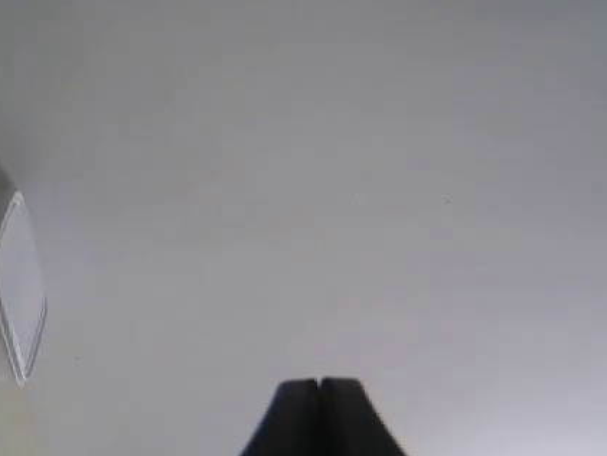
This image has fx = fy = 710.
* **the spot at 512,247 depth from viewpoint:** 83.5 cm
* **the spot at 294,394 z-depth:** 10.7 cm
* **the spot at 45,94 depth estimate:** 68.2 cm
